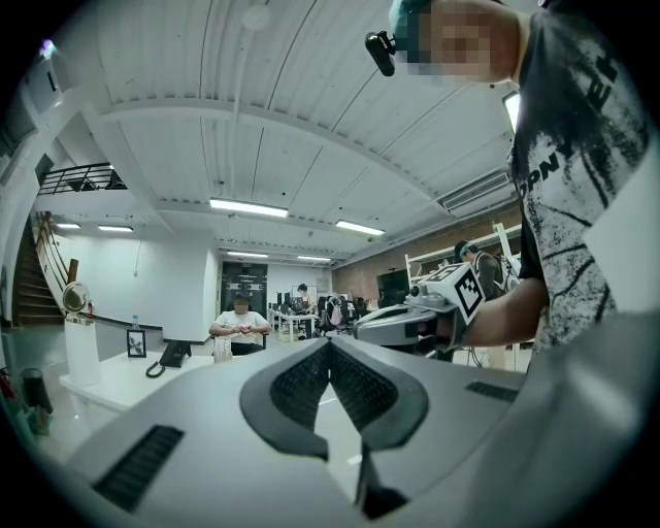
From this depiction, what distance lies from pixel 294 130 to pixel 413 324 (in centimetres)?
181.3

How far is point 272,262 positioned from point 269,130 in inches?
157.33

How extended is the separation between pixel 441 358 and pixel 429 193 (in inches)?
120.68

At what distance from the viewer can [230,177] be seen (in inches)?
76.77

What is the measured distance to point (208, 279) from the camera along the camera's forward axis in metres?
3.52

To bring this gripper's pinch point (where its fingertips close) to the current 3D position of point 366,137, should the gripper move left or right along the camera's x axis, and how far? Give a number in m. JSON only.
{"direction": "right", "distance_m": 0.438}

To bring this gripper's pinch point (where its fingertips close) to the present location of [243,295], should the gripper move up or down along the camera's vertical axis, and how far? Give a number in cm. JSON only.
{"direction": "down", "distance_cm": 36.4}

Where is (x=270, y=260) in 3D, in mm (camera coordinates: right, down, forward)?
(-1901, -71, 4870)

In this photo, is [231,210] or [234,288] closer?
[231,210]

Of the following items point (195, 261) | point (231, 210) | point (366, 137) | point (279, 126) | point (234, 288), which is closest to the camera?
point (279, 126)

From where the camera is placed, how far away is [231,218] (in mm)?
2378

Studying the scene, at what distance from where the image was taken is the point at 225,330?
1.45m

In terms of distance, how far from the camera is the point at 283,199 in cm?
266.4

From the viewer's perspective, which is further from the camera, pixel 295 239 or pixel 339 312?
pixel 295 239

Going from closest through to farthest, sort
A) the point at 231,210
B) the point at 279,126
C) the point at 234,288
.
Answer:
the point at 279,126
the point at 231,210
the point at 234,288

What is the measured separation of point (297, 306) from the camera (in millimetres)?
3276

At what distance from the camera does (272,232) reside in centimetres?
395.8

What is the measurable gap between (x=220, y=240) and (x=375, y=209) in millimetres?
4428

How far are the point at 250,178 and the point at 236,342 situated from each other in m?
2.25

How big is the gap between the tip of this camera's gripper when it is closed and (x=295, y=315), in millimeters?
3519

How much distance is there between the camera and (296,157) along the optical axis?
1.79 metres

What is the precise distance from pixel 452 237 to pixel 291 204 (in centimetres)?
358.2

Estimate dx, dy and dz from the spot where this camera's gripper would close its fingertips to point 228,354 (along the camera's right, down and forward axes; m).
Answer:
(-0.557, 0.448, 0.578)

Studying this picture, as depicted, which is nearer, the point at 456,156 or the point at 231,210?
the point at 456,156

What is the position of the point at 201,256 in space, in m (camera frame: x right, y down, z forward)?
(-3.179, -0.157, 3.237)

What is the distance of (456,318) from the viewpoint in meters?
0.15

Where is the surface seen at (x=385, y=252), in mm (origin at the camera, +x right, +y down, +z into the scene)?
(1755, -327, 4698)
